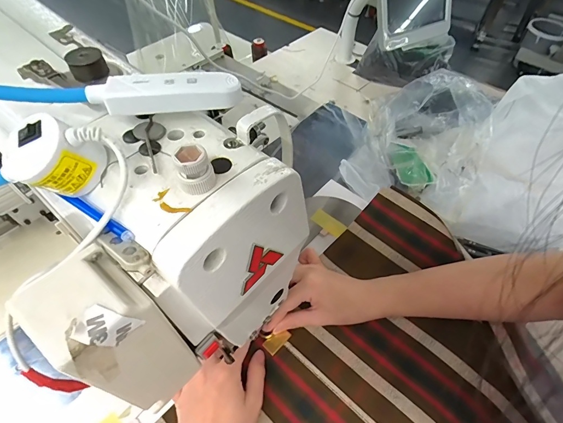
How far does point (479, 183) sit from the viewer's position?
477 millimetres

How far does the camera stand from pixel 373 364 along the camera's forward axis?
362 millimetres

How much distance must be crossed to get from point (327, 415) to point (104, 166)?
303 millimetres

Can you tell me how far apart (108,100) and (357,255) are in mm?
342

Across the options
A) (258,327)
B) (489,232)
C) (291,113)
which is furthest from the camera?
(291,113)

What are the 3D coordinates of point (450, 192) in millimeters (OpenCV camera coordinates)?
(253, -28, 488)

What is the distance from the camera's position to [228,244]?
0.593ft

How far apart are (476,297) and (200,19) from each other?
0.92 meters

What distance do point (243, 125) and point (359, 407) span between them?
0.974ft

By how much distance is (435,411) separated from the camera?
329 millimetres

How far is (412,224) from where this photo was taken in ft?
1.51

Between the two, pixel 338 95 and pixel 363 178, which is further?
pixel 338 95

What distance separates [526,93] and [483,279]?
0.35 meters

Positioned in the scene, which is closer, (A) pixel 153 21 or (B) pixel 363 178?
(B) pixel 363 178

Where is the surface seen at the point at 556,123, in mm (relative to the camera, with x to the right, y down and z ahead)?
(465, -149, 539)

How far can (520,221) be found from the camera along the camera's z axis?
45.5 cm

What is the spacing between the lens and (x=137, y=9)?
82.8 centimetres

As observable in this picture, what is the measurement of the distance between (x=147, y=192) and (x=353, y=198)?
0.37 metres

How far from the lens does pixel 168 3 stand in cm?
83.0

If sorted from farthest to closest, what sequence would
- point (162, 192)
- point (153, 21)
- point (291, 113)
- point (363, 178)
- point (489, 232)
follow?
point (153, 21), point (291, 113), point (363, 178), point (489, 232), point (162, 192)

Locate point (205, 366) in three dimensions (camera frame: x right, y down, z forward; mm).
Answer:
(-73, 151, 333)

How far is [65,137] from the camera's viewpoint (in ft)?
0.56
